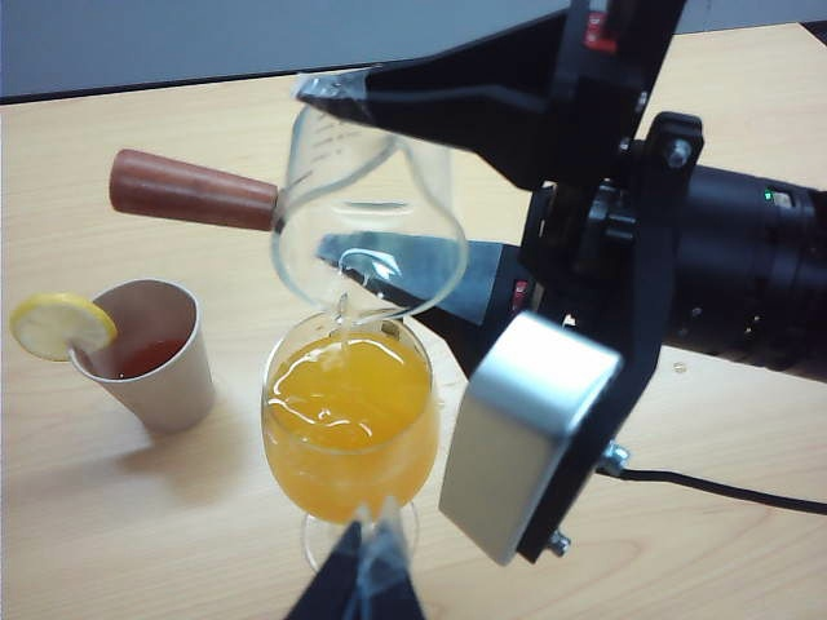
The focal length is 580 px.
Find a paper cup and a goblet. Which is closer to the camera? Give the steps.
Paper cup: at (150, 357), depth ≈ 41.3 cm
Goblet: at (345, 425), depth ≈ 22.6 cm
Compare the depths: 22.6 < 41.3
Answer: goblet
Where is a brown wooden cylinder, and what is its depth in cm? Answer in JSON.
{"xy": [194, 191], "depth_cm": 17.1}
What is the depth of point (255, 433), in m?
0.420
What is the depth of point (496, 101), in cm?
14.4
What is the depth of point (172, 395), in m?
0.371
